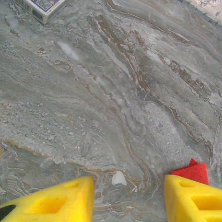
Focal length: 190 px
### Give the straight-line distance between the small printed card near column 41, row 7 and the tool tip. Report lengths in mm. Digits only.
238

